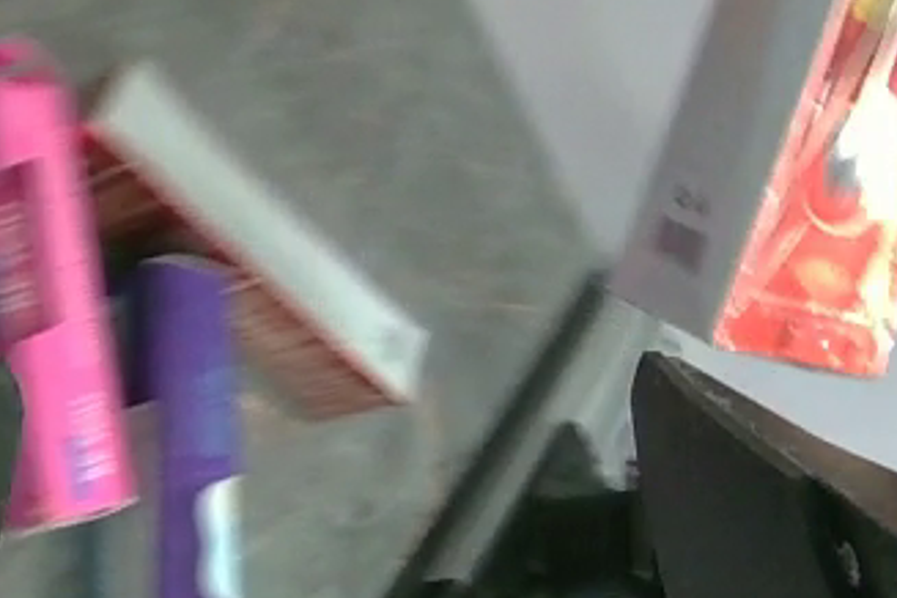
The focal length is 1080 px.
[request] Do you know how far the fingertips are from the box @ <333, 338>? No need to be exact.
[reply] 32 cm.
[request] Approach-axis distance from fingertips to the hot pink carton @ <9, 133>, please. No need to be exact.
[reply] 20 cm.
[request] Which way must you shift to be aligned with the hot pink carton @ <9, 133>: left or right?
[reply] Left.
